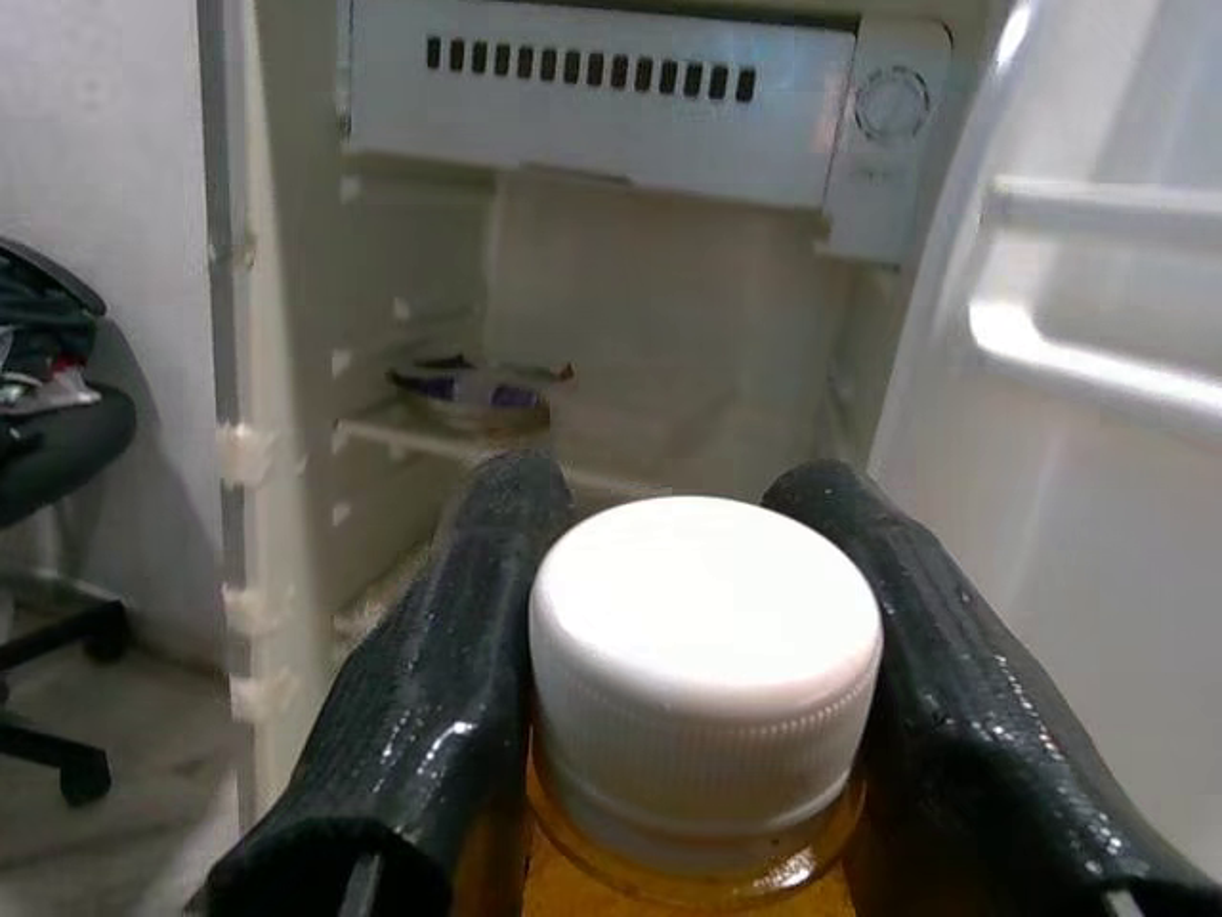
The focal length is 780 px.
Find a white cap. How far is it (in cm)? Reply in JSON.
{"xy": [707, 635], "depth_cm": 6.0}
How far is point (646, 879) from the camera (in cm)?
6.4
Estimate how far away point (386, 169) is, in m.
0.550
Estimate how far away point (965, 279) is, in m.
0.278
